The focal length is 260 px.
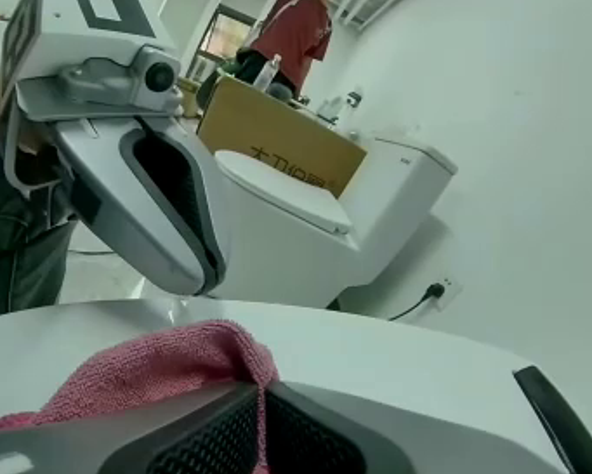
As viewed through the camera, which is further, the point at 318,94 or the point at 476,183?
the point at 318,94

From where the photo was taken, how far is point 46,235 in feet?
0.620

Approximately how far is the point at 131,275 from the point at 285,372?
0.732 meters

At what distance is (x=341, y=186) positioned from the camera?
1125 mm

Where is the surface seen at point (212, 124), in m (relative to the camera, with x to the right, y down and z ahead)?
(-0.324, -0.455, 0.968)

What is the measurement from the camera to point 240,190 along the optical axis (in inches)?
25.92

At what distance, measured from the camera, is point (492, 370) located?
0.229m

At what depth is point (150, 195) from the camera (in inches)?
4.31

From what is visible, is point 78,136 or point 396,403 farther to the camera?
point 396,403

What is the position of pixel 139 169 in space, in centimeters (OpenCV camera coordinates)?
(-7.5, -3.4, 11.2)

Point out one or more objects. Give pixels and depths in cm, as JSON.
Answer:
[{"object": "cloth", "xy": [144, 374], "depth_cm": 9.0}]

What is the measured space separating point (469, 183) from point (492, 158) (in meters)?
0.099

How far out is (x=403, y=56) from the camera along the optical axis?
1.666m

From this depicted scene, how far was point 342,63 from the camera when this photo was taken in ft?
11.960

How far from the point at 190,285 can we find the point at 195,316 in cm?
5.0

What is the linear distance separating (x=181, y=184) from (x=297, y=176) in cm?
99.1

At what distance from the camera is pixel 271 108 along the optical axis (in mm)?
976

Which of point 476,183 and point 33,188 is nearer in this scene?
point 33,188
